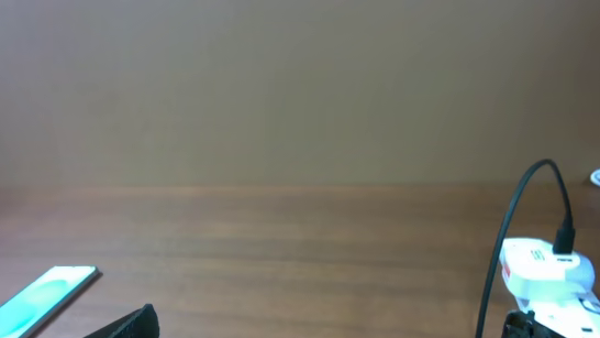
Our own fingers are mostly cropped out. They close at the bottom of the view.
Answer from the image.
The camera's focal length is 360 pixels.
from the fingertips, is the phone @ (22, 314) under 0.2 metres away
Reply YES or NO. NO.
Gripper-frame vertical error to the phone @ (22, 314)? Down 0.200 metres.
